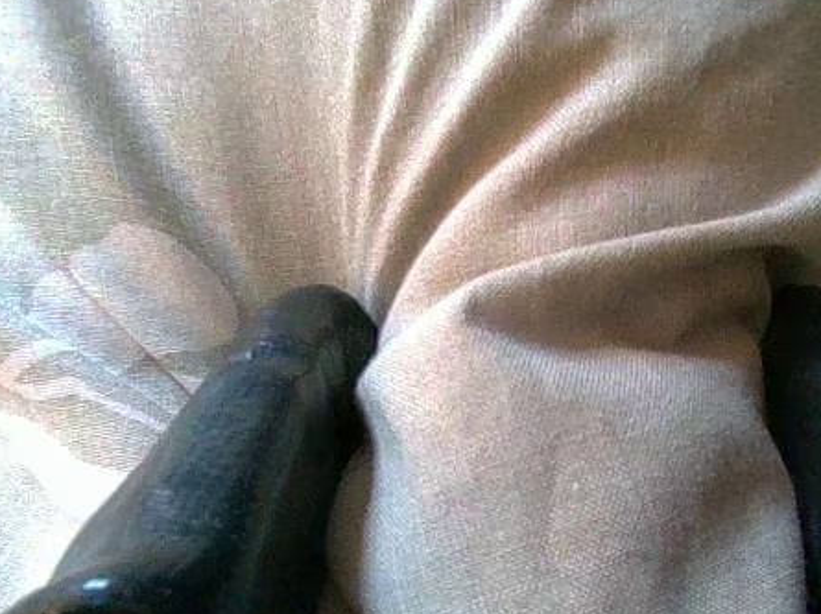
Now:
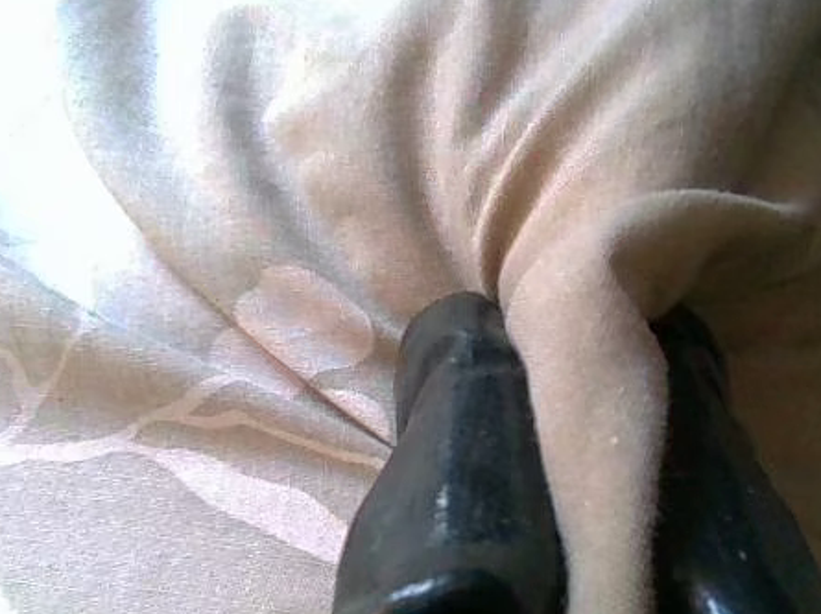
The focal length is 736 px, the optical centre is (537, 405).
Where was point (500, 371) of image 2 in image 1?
moved
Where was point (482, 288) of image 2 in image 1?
moved
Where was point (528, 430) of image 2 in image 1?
moved
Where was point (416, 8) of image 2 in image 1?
out of view
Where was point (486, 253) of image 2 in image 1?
moved
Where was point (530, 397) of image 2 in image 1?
moved
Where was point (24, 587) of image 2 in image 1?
out of view
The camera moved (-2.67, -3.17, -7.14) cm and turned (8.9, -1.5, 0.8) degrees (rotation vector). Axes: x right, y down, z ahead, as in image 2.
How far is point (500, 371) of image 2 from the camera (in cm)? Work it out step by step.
Match in image 1: it moved, so can't triangulate
Depth by eye: about 6.3 cm
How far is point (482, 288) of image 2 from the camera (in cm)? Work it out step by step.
Match in image 1: it moved, so can't triangulate
Depth by eye: about 8.0 cm
